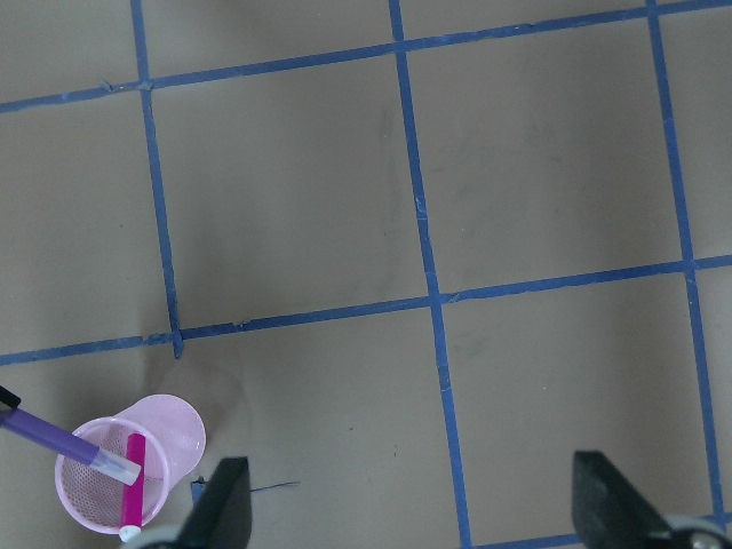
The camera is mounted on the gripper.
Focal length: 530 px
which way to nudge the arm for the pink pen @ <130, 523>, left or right left
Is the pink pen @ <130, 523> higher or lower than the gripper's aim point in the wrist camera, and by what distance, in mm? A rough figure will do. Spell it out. one hundred fifty-nine millimetres down
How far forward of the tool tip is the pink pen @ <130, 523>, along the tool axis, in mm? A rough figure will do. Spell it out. two hundred twenty-nine millimetres
